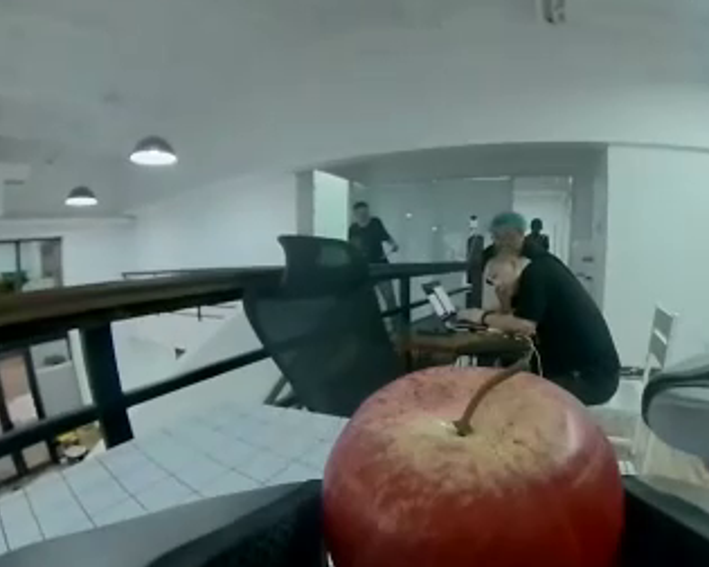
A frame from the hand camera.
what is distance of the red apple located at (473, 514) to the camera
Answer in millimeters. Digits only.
48

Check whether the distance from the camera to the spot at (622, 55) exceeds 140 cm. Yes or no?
yes

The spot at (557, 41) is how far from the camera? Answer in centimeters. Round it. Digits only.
228

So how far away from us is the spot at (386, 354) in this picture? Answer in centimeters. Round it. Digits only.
110

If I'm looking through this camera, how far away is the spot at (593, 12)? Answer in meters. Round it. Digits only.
2.05

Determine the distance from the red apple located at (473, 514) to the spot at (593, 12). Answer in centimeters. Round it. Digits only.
367

